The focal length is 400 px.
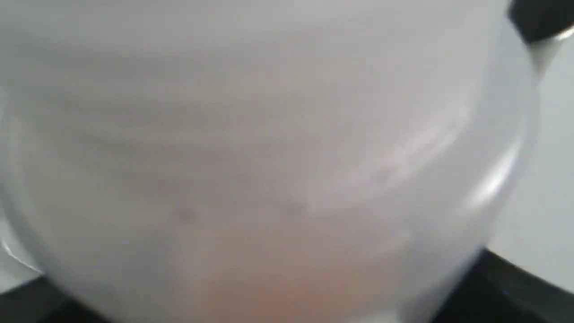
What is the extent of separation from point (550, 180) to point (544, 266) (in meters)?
0.062

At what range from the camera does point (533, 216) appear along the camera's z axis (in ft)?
0.794

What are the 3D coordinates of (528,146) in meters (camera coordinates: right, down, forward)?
(0.163, -0.004, 0.273)

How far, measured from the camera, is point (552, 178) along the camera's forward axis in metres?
0.257

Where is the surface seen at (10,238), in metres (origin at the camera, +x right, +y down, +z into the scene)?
(-0.180, 0.056, 0.260)

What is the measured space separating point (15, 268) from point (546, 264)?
1.024ft

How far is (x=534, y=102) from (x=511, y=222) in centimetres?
10.5

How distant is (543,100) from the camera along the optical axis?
11.81 inches

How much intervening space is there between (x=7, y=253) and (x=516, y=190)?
32.3 cm

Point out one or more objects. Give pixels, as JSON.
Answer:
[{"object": "bottle", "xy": [269, 157]}]

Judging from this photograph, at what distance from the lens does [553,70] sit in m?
0.319

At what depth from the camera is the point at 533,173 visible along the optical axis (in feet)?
0.855

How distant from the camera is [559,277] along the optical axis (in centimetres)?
21.8

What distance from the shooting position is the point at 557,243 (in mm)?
230

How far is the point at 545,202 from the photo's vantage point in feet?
0.812
